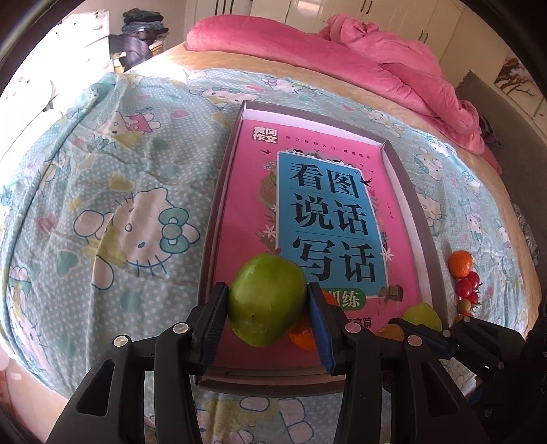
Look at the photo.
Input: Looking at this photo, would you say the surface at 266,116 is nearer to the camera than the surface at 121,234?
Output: no
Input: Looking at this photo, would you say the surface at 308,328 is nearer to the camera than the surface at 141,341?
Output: no
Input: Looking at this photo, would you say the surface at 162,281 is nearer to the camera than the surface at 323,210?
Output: yes
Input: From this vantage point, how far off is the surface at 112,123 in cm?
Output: 19 cm
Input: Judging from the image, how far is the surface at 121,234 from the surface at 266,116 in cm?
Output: 23 cm
